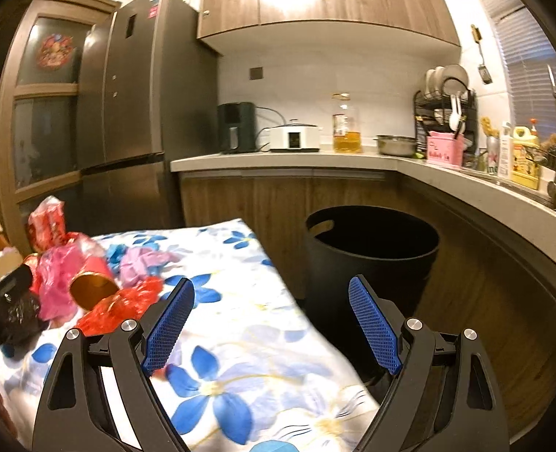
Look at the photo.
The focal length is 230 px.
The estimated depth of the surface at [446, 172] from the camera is 384 mm.
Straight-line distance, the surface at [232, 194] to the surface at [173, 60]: 749 mm.
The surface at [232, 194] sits 932 mm from the camera.
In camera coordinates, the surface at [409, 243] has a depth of 368 mm.
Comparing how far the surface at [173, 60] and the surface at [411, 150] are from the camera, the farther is the surface at [411, 150].
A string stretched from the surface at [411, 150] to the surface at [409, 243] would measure 901 mm.
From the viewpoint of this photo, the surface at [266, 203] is 920 mm away.
